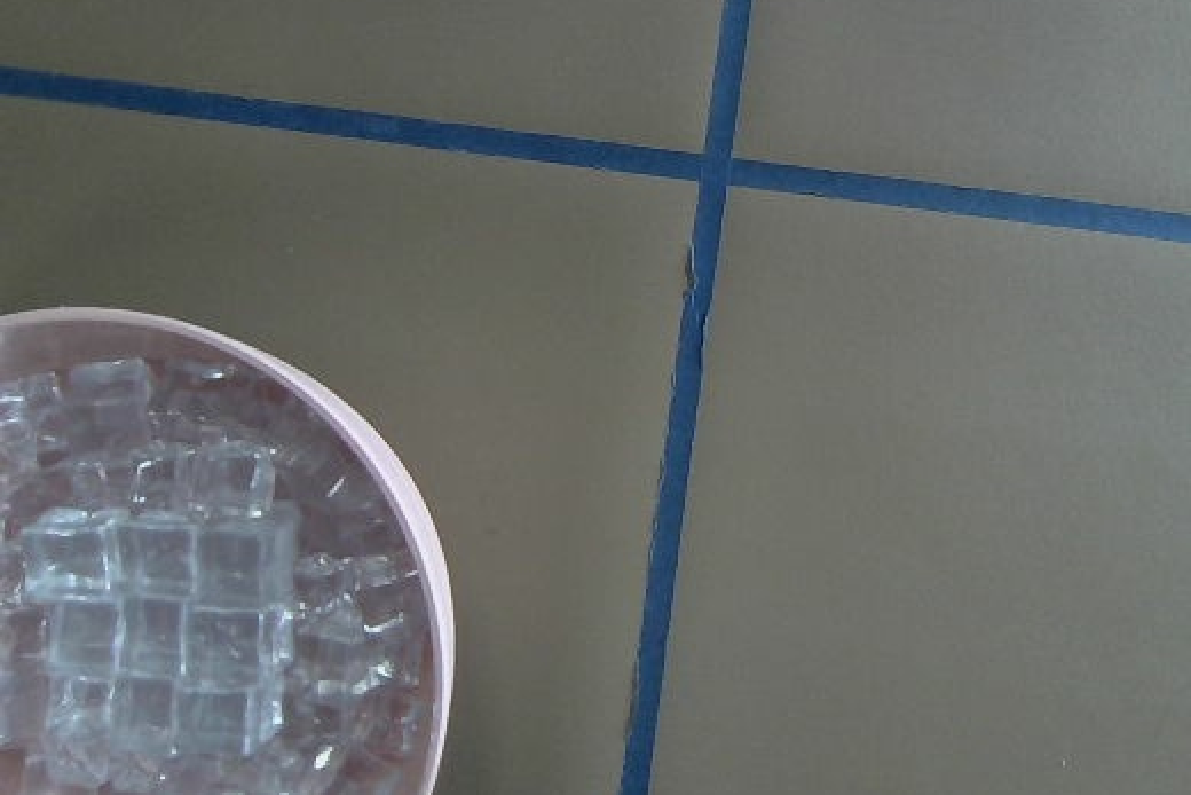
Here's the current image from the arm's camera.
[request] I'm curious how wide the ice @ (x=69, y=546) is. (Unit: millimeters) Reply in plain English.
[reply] The real-world width of the ice @ (x=69, y=546) is close to 27 mm.
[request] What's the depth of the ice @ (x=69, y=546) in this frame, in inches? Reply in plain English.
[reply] The distance between the lens and the ice @ (x=69, y=546) is 13 in.
